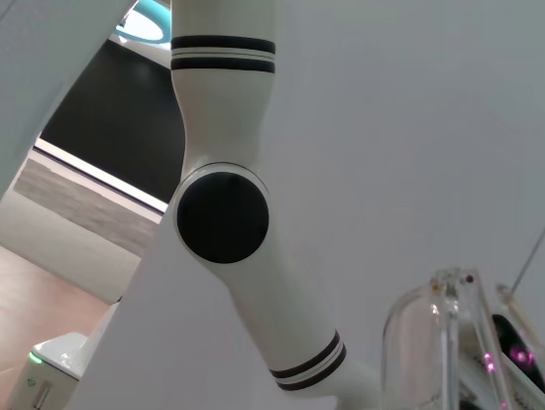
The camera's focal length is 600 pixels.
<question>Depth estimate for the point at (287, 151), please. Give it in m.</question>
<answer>0.703 m</answer>
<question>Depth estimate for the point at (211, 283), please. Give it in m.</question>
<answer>0.707 m</answer>
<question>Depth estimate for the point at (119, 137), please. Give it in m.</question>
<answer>4.454 m</answer>
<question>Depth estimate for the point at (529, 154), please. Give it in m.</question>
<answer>0.666 m</answer>
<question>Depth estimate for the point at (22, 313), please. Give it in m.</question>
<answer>2.927 m</answer>
